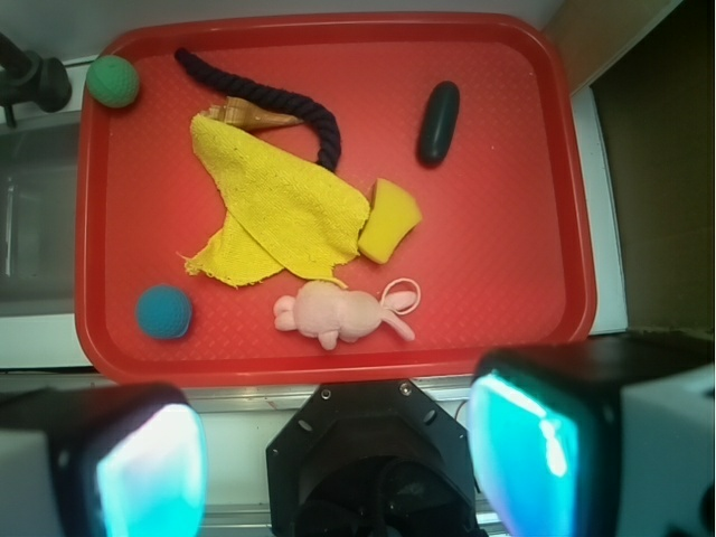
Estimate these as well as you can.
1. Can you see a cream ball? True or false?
false
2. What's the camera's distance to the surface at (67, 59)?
about 312 mm
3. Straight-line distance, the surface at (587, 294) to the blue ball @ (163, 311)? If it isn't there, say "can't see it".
about 319 mm
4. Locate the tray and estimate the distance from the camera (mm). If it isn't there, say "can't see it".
(505, 257), 292 mm
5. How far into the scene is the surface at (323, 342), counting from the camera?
about 267 mm
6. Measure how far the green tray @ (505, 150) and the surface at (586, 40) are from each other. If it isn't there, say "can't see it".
can't see it
